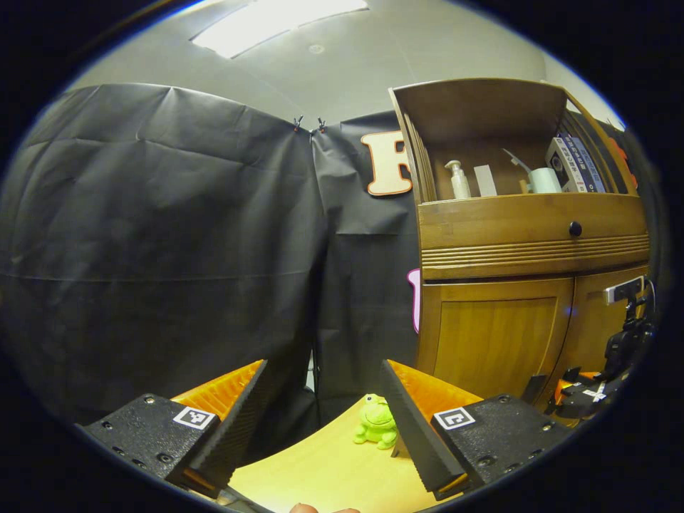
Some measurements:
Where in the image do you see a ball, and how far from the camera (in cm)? not visible
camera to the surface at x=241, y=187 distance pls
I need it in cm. 56.2 cm
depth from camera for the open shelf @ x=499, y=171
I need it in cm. 61.1 cm
